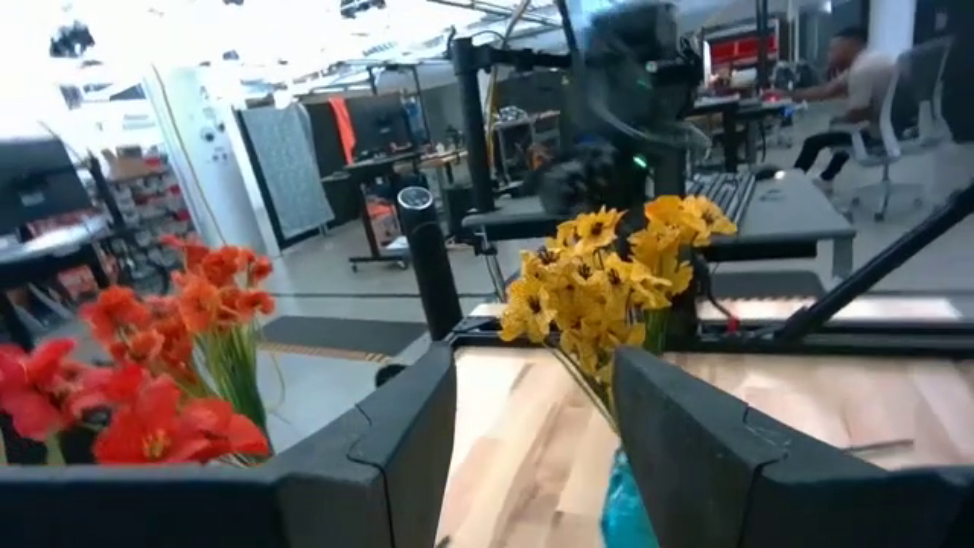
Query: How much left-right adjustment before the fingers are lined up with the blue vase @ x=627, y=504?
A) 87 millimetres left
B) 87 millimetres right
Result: B) 87 millimetres right
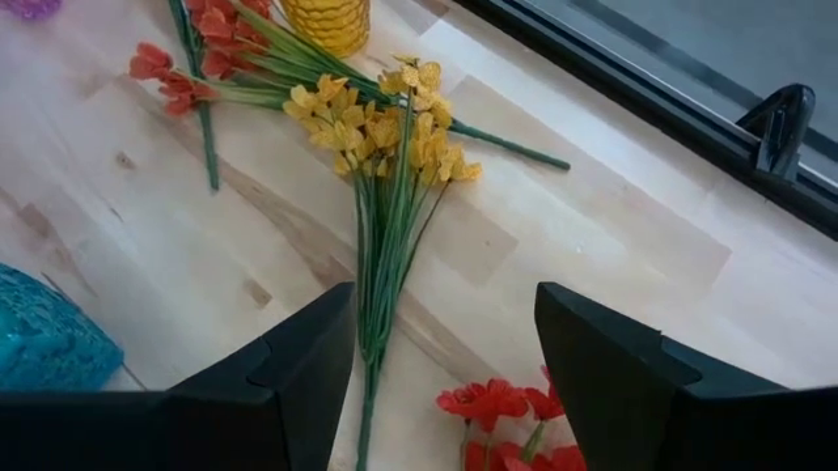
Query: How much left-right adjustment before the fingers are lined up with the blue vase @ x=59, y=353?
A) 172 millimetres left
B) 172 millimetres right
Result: A) 172 millimetres left
